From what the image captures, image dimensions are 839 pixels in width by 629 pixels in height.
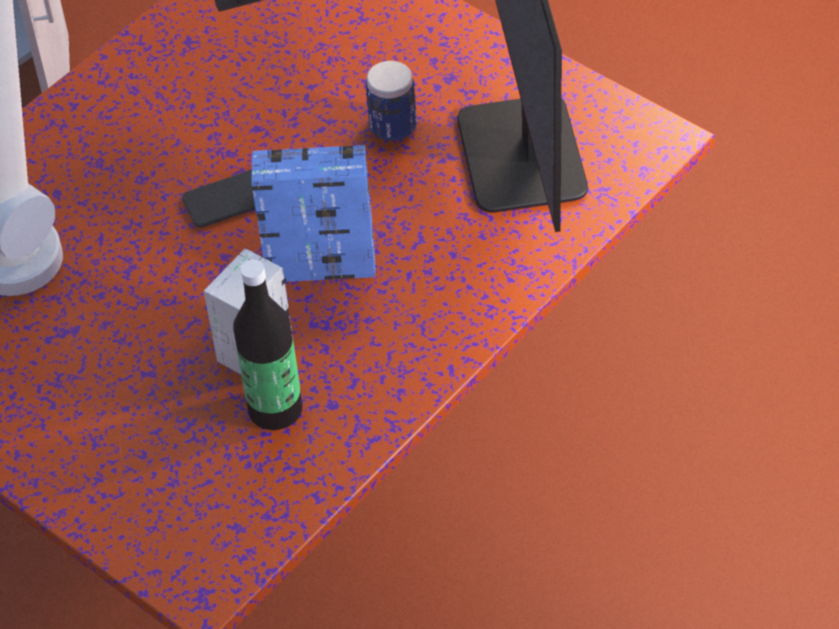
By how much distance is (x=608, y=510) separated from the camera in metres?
3.62

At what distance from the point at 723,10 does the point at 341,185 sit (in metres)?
1.62

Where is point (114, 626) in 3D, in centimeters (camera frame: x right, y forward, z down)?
(-49.9, 352.0, 51.1)

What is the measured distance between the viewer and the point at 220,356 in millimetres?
3034

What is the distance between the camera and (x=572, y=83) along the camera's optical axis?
132.52 inches

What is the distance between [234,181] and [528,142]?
448mm

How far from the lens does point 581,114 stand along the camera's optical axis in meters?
3.32

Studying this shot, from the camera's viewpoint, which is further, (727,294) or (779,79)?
(779,79)

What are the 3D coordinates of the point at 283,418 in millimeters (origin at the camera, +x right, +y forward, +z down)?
(-187, 2954, 142)

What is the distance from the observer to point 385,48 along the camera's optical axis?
11.265 ft

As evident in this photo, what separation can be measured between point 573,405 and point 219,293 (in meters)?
1.01

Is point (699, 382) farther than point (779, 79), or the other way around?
point (779, 79)

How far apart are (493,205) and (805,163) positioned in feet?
3.60

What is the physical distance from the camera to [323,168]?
117.23 inches

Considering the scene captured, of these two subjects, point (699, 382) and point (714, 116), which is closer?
point (699, 382)

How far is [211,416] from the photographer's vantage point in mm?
2991

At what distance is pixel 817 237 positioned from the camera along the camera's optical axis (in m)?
3.97
